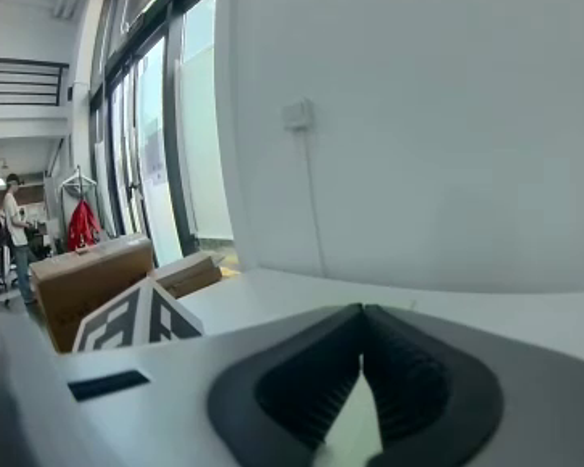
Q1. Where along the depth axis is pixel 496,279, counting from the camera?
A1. I'd estimate 46.4 cm.

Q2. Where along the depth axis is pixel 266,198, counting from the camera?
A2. I'd estimate 84.8 cm.

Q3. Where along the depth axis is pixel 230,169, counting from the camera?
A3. I'd estimate 89.6 cm.

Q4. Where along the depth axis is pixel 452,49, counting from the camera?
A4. I'd estimate 37.7 cm.

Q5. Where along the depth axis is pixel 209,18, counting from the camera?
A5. I'd estimate 131.7 cm.

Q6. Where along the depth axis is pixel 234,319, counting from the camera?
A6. I'd estimate 61.9 cm.

